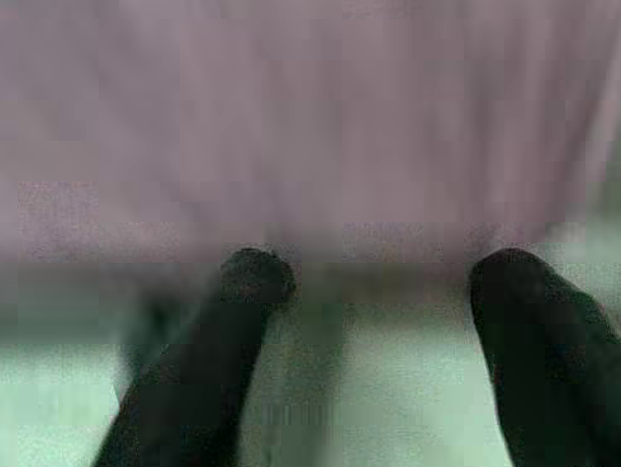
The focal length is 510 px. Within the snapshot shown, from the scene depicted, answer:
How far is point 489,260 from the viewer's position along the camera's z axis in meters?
0.093

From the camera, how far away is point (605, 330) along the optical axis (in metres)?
0.067

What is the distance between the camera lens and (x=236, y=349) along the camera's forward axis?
0.066m

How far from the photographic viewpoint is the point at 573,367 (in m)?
0.063

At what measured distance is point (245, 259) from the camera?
9.0cm

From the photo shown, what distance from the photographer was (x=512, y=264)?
8.7cm

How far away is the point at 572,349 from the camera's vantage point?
6.4 centimetres

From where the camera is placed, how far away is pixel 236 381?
6.2 cm
